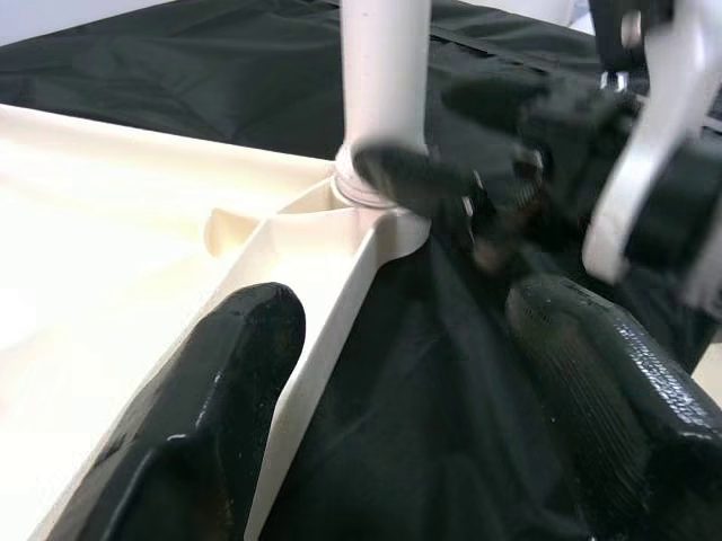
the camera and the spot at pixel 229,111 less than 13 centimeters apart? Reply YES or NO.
NO
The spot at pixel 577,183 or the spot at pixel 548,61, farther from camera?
spot at pixel 548,61
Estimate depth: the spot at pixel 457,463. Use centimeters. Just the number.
16.5
